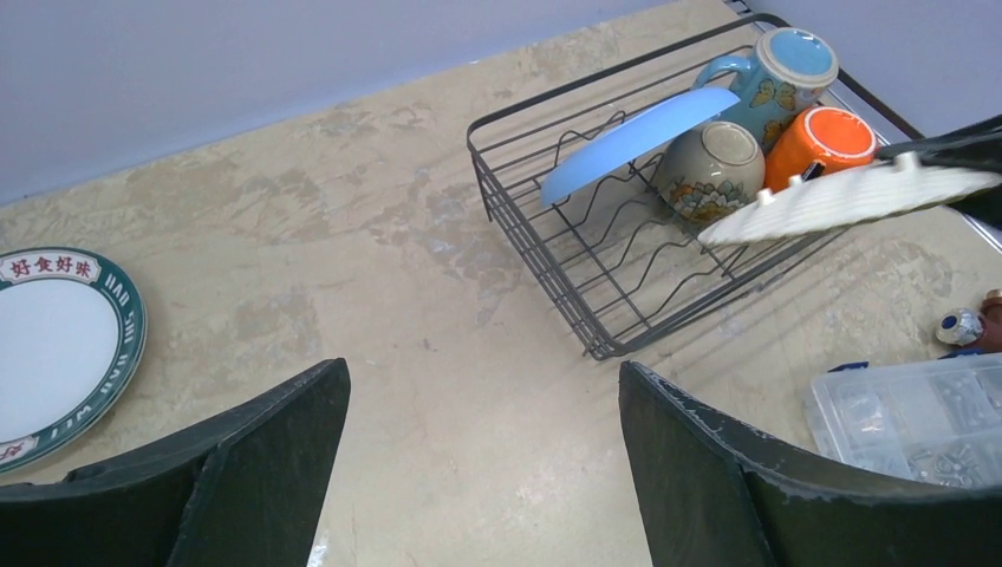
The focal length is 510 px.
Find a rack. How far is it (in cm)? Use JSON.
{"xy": [624, 268], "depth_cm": 53.4}
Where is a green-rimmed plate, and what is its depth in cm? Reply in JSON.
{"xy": [71, 301], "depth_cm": 45.7}
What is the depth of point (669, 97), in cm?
64.7
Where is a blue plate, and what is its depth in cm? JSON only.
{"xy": [652, 129], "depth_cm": 38.7}
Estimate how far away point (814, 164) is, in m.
0.488
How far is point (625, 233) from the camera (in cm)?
55.3
